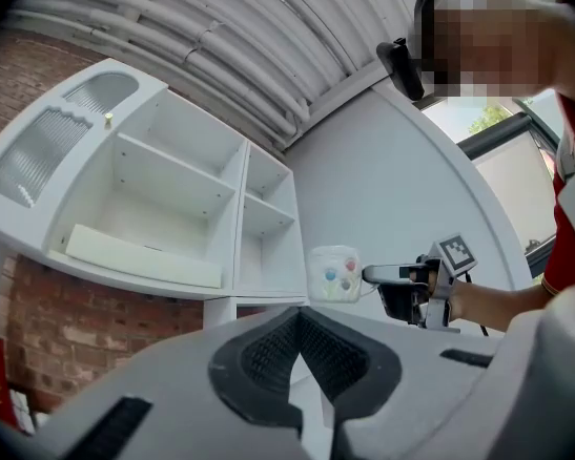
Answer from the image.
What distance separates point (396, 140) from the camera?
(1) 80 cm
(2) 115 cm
1
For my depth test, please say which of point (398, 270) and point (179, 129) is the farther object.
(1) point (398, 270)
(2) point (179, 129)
2
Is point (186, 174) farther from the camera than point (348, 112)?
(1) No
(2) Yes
1
